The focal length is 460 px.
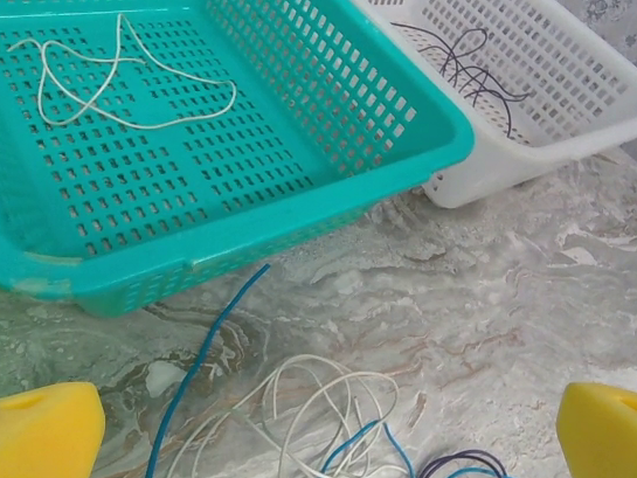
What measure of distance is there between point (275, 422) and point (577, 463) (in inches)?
7.27

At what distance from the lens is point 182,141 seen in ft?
1.118

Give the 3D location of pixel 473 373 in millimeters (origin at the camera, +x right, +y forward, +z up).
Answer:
(103, 302, -89)

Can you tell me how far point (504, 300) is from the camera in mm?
349

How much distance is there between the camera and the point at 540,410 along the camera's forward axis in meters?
0.300

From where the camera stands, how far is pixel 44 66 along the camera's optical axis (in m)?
0.324

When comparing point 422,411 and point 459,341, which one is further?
point 459,341

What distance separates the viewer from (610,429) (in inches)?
3.04

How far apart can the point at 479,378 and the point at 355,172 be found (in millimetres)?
167

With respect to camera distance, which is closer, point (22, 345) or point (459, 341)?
point (22, 345)

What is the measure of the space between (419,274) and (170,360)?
0.600 feet

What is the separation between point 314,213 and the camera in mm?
202

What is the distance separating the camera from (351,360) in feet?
0.923

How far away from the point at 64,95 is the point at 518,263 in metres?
0.376

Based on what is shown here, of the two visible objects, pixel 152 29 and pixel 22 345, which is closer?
pixel 22 345

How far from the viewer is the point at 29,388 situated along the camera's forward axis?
0.223 m

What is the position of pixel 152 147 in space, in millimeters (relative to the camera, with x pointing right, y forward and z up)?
(-119, 329, 65)

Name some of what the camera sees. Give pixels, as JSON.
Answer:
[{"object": "blue cable", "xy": [187, 381]}, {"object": "dark cable", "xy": [475, 71]}, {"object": "white cable", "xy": [119, 78]}]
